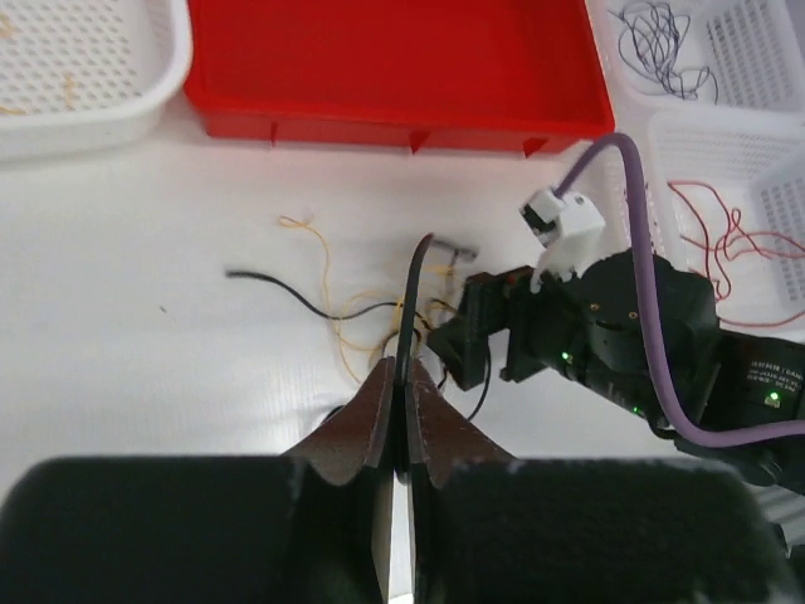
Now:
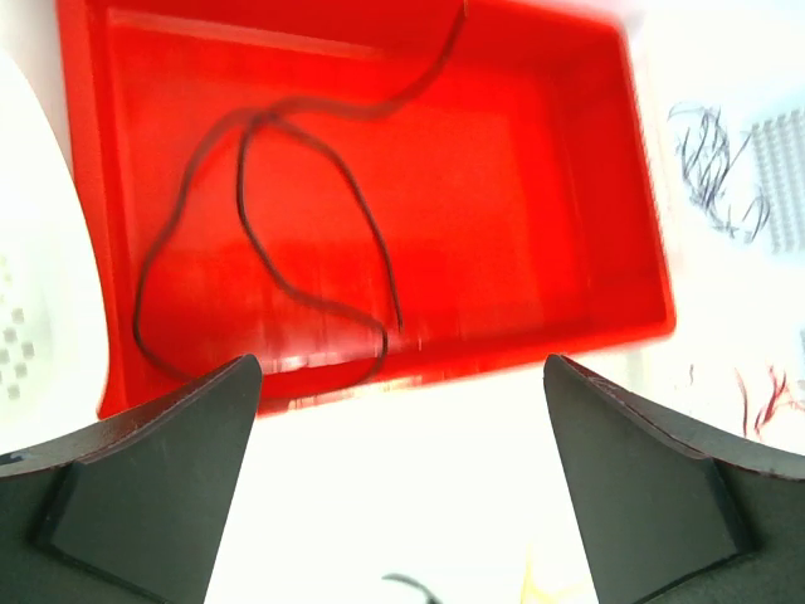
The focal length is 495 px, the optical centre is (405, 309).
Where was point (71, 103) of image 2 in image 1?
out of view
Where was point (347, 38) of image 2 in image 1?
out of view
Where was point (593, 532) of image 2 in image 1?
on the gripper
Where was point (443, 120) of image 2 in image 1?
out of view
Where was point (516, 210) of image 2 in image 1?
[484, 60]
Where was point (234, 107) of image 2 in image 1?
out of view
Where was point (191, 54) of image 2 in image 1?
out of view
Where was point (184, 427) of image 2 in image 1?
on the gripper
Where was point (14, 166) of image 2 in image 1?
out of view
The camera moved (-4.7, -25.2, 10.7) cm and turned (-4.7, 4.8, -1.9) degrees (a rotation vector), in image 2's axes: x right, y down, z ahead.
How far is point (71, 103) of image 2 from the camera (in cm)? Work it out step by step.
Same point in image 1: out of view, so can't triangulate
Depth ≈ 25.1 cm
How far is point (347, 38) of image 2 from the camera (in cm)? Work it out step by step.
Same point in image 1: out of view, so can't triangulate
Depth ≈ 39.4 cm
